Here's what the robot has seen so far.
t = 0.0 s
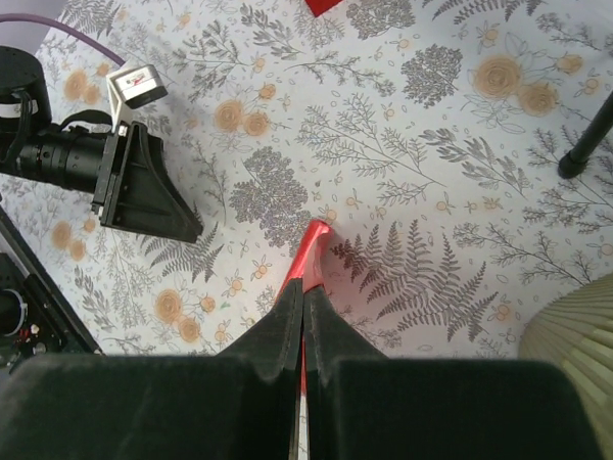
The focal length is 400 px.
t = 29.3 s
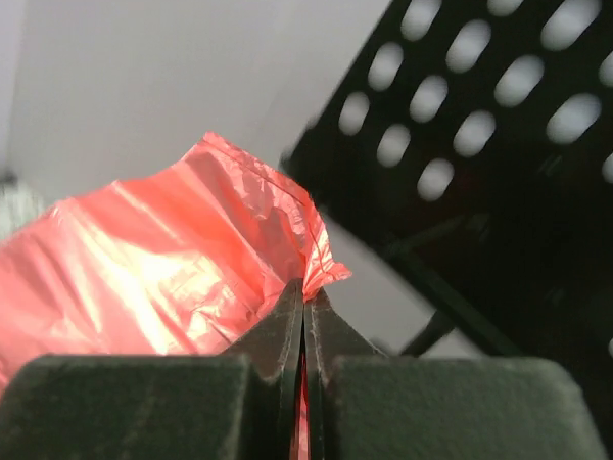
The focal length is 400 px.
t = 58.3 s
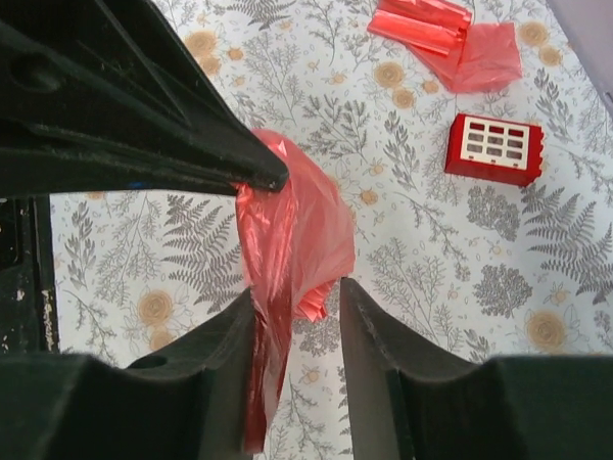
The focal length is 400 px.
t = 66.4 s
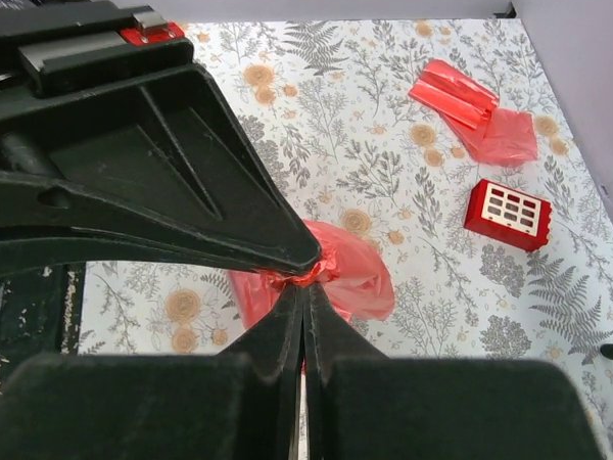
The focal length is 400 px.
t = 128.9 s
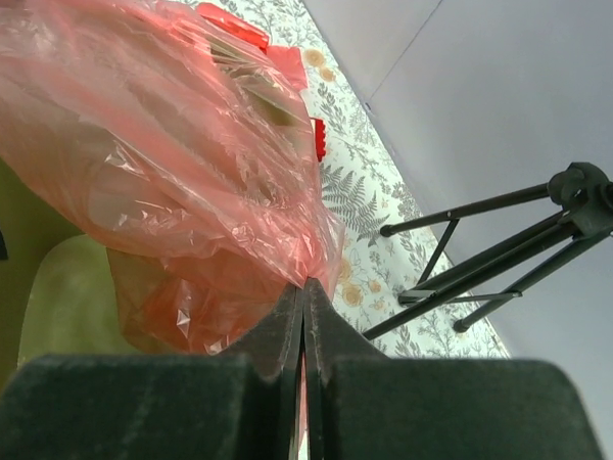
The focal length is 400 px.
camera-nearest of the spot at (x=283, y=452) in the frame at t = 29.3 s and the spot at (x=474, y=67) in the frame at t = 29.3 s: the spot at (x=283, y=452) in the frame at t = 29.3 s
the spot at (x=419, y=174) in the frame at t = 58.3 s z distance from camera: 48 cm
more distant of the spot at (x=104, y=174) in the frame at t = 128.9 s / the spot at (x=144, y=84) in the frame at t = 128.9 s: the spot at (x=144, y=84) in the frame at t = 128.9 s
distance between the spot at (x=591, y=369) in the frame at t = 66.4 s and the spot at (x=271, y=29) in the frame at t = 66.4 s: 66 cm
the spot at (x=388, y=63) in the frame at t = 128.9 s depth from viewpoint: 63 cm
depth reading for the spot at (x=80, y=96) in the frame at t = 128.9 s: 18 cm
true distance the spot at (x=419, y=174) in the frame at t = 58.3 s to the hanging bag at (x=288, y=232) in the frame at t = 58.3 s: 38 cm
